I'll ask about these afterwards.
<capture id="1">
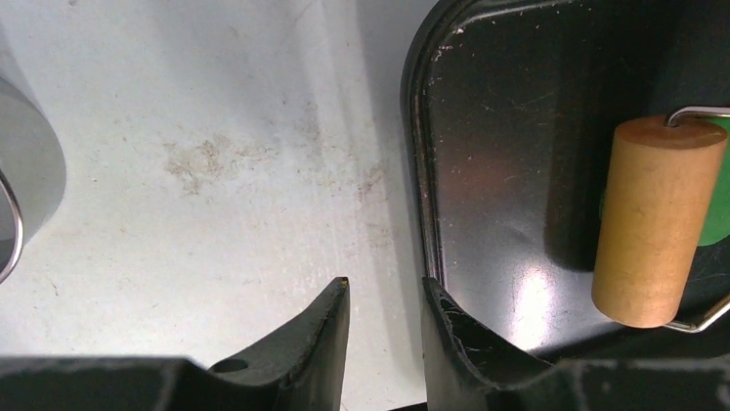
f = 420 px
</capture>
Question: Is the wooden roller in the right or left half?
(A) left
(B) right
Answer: (B) right

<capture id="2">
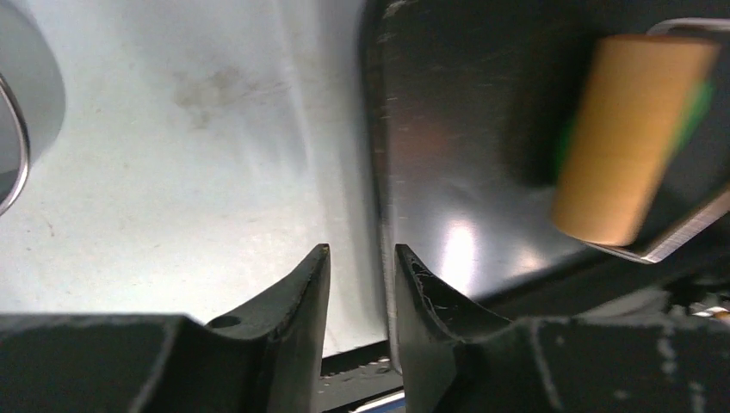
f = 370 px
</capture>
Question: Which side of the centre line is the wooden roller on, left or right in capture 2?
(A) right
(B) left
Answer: (A) right

